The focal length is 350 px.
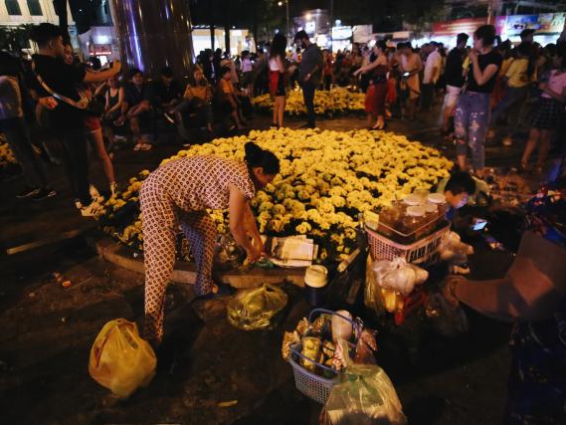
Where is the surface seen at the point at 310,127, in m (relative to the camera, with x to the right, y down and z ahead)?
(0.73, -2.25, 9.45)

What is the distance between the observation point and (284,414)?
2.56 meters

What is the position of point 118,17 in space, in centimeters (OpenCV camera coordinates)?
(-455, -540, 968)

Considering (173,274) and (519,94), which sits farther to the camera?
(519,94)

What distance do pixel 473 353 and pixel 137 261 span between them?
359 cm

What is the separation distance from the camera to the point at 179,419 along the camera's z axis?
8.32 ft

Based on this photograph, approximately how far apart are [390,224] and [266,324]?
4.76ft

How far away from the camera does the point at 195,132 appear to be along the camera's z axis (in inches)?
384

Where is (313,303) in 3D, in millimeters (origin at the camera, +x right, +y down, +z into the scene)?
(280, 830, 3257)

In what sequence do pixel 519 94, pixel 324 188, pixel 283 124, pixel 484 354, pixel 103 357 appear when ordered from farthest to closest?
1. pixel 283 124
2. pixel 519 94
3. pixel 324 188
4. pixel 484 354
5. pixel 103 357

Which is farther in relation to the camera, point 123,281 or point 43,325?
point 123,281

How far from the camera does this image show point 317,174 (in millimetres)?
5595

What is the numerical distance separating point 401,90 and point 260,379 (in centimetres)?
1137

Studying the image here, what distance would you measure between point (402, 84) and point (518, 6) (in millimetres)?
48100

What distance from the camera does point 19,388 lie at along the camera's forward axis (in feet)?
9.17

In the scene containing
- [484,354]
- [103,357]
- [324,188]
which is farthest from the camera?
[324,188]

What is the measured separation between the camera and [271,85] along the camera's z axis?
1071 centimetres

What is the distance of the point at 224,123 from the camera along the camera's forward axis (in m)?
10.5

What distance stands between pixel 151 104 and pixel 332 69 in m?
14.0

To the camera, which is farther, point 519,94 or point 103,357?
point 519,94

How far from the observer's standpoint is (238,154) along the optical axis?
6.25m

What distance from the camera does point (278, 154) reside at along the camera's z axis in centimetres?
647

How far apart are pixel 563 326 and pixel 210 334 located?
8.81 ft
